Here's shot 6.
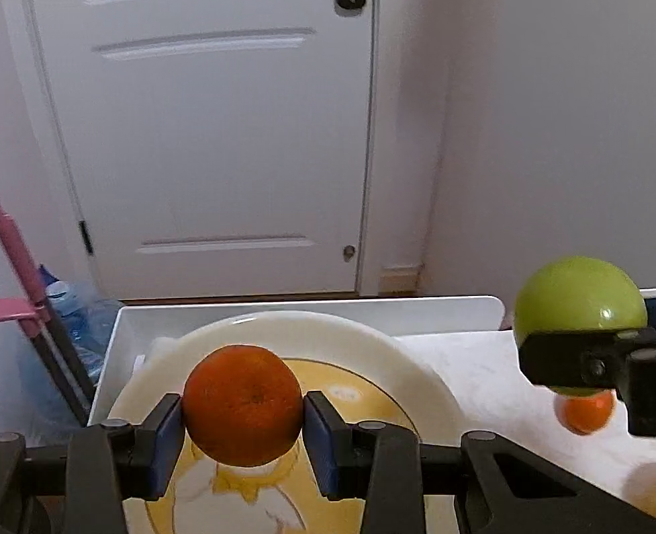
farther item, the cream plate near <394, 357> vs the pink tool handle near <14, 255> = The pink tool handle.
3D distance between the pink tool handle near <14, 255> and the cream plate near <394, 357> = 32.5 centimetres.
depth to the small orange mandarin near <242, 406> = 13.1 centimetres.
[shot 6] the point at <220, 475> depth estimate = 25.8 centimetres.
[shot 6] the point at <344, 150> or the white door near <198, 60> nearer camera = The white door near <198, 60>.
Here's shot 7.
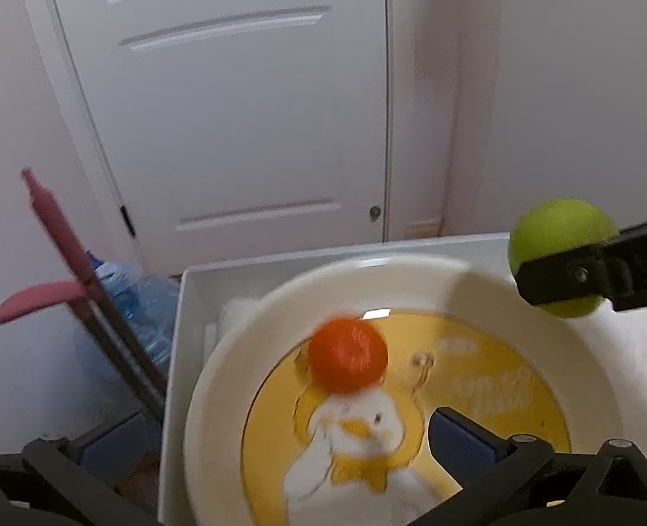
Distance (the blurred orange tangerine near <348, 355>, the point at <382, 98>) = 100.8 centimetres.
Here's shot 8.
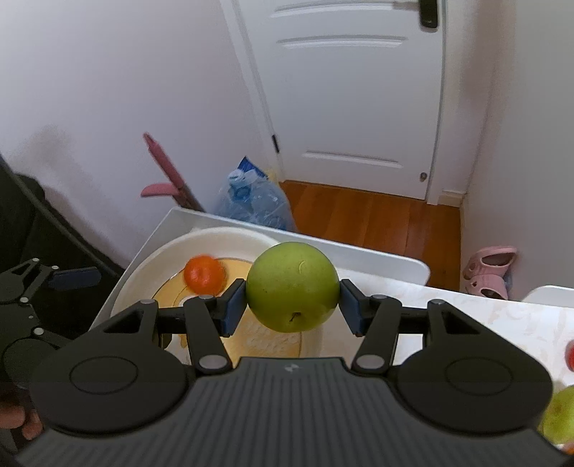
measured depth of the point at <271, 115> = 117.7 centimetres.
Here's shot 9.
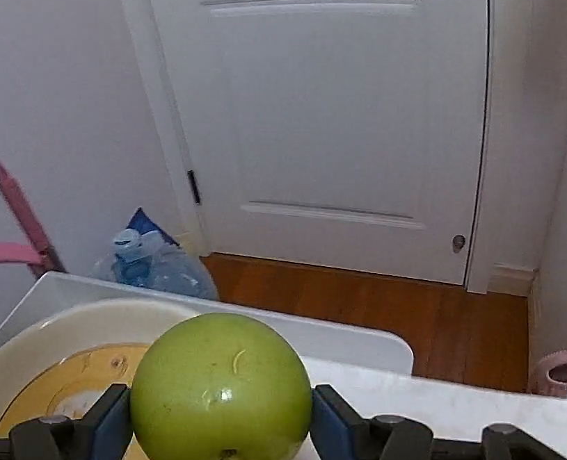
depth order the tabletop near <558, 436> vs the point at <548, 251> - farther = The point at <548, 251>.
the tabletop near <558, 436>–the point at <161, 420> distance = 25.5 centimetres.
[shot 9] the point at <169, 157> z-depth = 139.0 centimetres.
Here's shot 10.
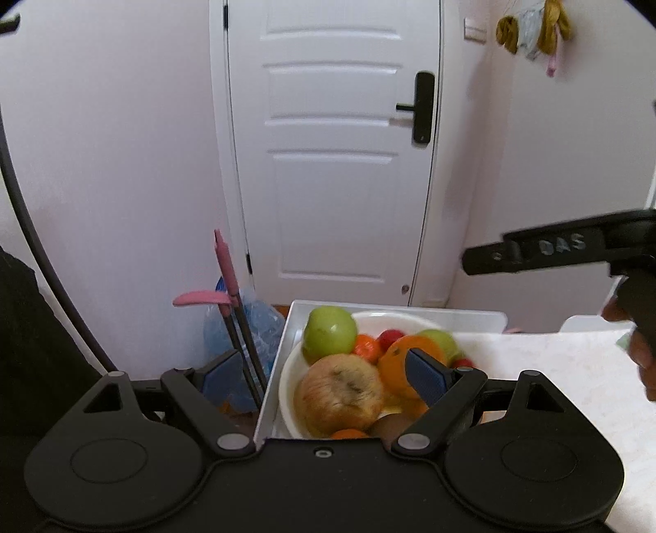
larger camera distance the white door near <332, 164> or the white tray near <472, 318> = The white door.
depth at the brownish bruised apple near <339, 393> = 22.1 centimetres.
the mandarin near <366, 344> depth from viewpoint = 29.9 centimetres.
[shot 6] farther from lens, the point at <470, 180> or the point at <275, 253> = The point at <275, 253>.
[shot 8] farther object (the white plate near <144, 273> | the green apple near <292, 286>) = The white plate.
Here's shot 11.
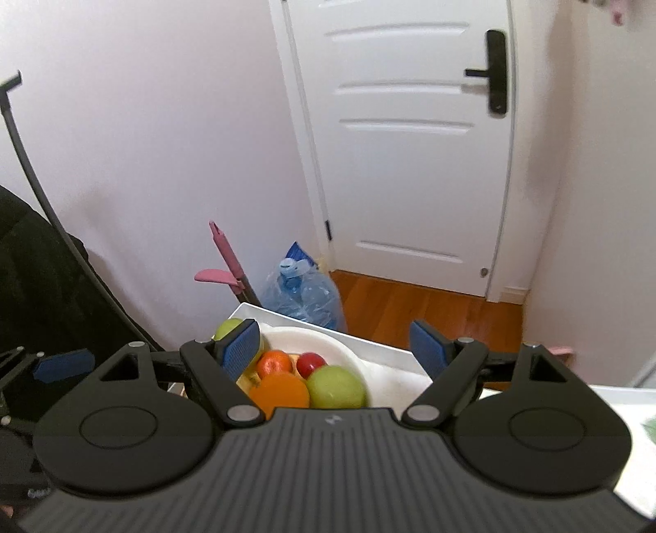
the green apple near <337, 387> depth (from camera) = 24.7 centimetres.
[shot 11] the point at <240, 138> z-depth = 91.5 centimetres.
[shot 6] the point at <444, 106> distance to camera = 116.9 centimetres.
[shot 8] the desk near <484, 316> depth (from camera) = 17.6 centimetres.
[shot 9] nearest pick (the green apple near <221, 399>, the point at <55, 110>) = The green apple near <221, 399>.
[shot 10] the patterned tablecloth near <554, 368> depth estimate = 30.1 centimetres.
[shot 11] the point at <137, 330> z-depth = 47.4 centimetres.
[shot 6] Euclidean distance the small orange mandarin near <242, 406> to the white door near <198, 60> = 105.6 centimetres.
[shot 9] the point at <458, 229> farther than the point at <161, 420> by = 115.9 centimetres.
